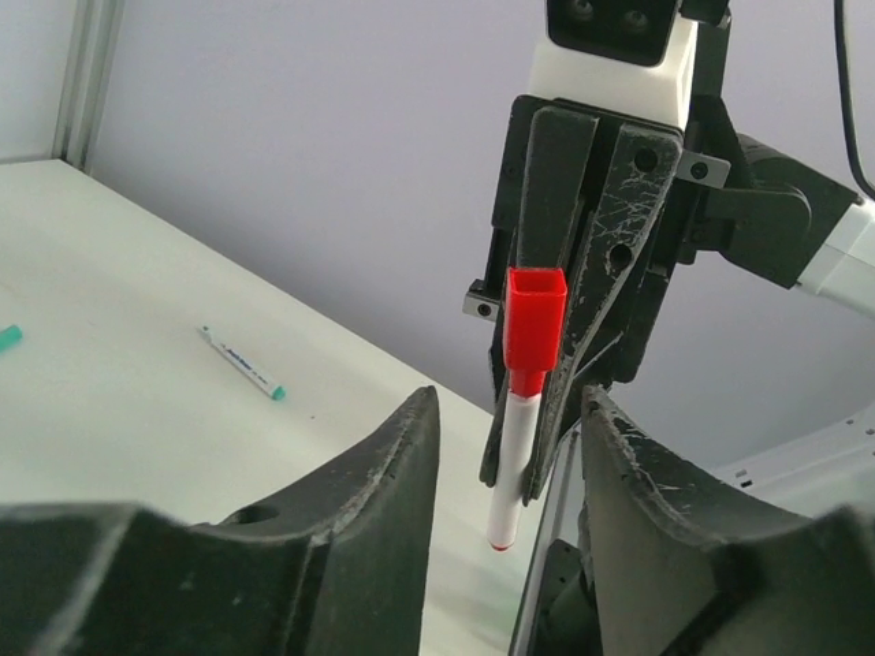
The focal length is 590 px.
The physical width of the red cap comes out to 1.4 centimetres.
Based on the photo, the length of the red cap is estimated at 3.4 centimetres.
The distance between the lens and the teal-ended pen at pixel (x=8, y=335) is 45.8 centimetres.
